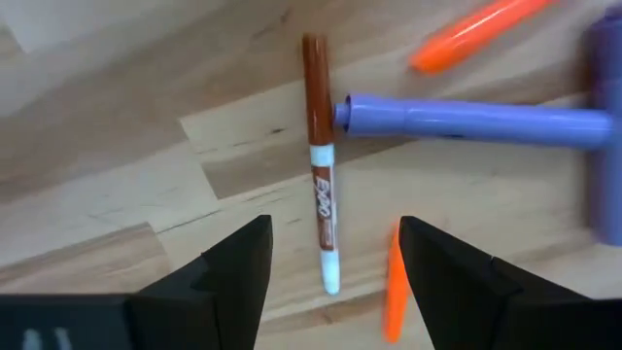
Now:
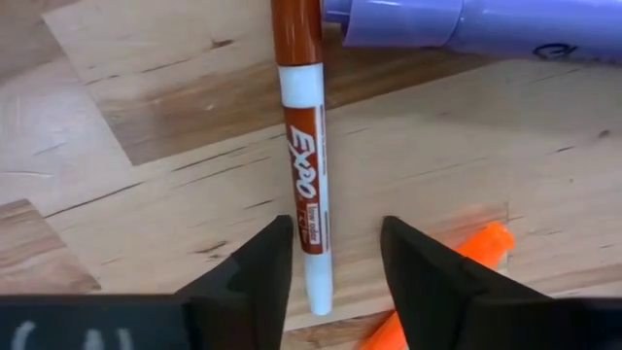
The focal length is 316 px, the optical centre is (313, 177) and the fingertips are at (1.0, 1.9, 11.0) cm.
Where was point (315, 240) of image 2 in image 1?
[329, 242]
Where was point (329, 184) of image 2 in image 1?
[338, 208]
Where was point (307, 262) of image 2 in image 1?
[323, 257]
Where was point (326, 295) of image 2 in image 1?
[337, 279]
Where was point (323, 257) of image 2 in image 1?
[333, 253]
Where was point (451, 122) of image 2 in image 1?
[407, 170]
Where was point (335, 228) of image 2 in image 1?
[342, 235]
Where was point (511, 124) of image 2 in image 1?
[441, 170]
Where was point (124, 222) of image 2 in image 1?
[206, 235]
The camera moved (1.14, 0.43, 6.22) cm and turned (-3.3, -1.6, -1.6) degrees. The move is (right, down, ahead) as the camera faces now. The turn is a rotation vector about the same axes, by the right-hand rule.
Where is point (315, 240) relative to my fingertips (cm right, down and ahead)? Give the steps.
Match in image 1: (329, 242)
Lens distortion: small
With the camera's turn undone = (329, 242) rotated by (3.3, 1.6, 1.6) degrees = (336, 224)
Disparity in x = 336 - 315 = 21 px
Pixels from centre = 336 - 313 = 23 px
Depth = (focal length * move right - pixels from centre * move ahead) / disparity = (316 * 1.14 - 23 * 6.22) / 21 = (360.24 - 143.06) / 21 = 217.18 / 21 = 10.3 cm
Right of the camera = (x - centre x) * depth / focal length = (315 - 313) * 10.3 / 316 = 0.1 cm
Down from the camera = (y - centre y) * depth / focal length = (240 - 177) * 10.3 / 316 = 2.1 cm
Offset = (right, down, depth) - fingertips = (0.1, 2.1, 10.3) - (1.0, 1.9, 11.0) = (-0.9, 0.2, -0.7) cm
Between the fingers? yes
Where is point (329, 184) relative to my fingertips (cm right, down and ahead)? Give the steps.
Match in image 1: (338, 208)
Lens distortion: small
With the camera's turn undone = (338, 208) rotated by (3.3, 1.6, 1.6) degrees = (346, 191)
Disparity in x = 346 - 329 = 17 px
Pixels from centre = 346 - 313 = 33 px
Depth = (focal length * move right - pixels from centre * move ahead) / disparity = (316 * 1.14 - 33 * 6.22) / 17 = (360.24 - 205.26) / 17 = 154.98 / 17 = 9.1 cm
Right of the camera = (x - centre x) * depth / focal length = (329 - 313) * 9.1 / 316 = 0.5 cm
Down from the camera = (y - centre y) * depth / focal length = (184 - 177) * 9.1 / 316 = 0.2 cm
Offset = (right, down, depth) - fingertips = (0.5, 0.2, 9.1) - (1.0, 1.9, 11.0) = (-0.5, -1.7, -1.9) cm
Between the fingers? no
